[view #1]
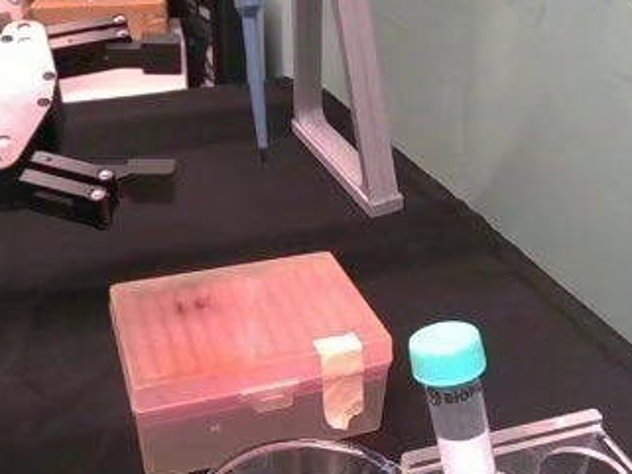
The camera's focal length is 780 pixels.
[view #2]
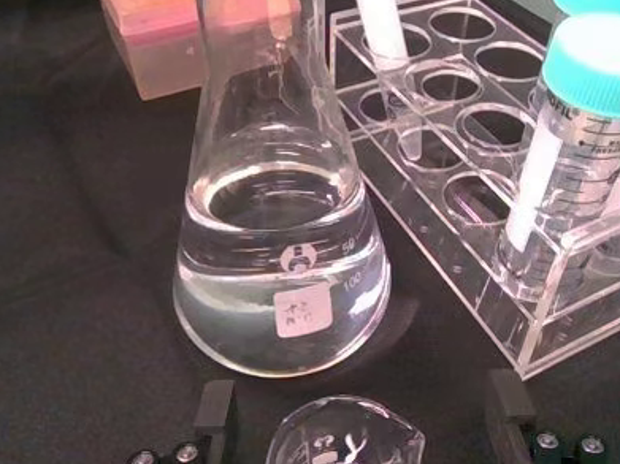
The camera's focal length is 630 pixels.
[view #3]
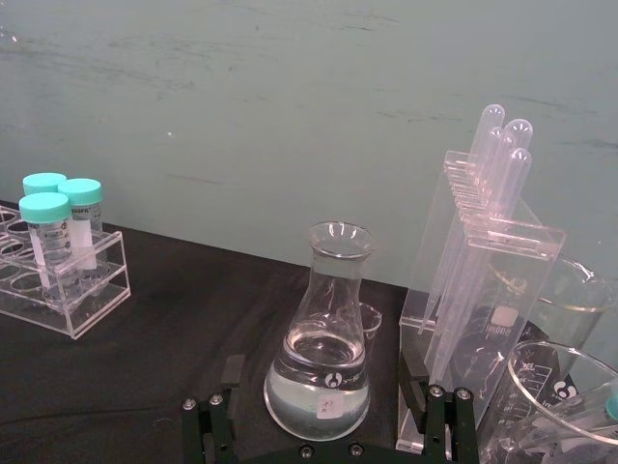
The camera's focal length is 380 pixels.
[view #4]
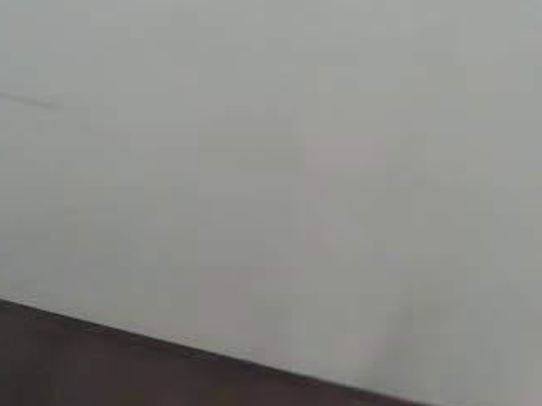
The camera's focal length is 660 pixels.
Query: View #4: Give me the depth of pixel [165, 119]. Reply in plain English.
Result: About 425 millimeters from the camera.
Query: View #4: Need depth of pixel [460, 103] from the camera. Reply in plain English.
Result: Around 355 millimeters.
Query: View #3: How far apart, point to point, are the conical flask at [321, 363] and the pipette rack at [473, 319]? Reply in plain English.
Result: My estimate is 100 millimeters.
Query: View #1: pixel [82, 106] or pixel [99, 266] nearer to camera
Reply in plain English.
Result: Closer: pixel [99, 266]
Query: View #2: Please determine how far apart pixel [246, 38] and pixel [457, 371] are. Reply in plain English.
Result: Around 147 millimeters, point to point.
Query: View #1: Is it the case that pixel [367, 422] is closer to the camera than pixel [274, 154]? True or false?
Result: true
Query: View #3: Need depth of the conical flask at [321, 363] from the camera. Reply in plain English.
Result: Around 251 millimeters.
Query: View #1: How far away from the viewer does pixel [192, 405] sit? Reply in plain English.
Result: Somewhere near 324 millimeters.
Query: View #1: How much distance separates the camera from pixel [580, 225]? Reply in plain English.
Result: About 886 millimeters from the camera.
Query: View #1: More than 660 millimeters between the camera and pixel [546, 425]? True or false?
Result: false
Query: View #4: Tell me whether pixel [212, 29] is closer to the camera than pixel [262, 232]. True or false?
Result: true
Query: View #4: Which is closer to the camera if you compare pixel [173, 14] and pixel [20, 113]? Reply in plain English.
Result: That's pixel [173, 14].
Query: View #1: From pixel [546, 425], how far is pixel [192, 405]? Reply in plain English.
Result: I get 142 millimeters.
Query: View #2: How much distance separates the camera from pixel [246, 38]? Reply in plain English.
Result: It's about 155 millimeters away.
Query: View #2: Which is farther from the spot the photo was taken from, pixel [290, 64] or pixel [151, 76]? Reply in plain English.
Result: It would be pixel [151, 76].
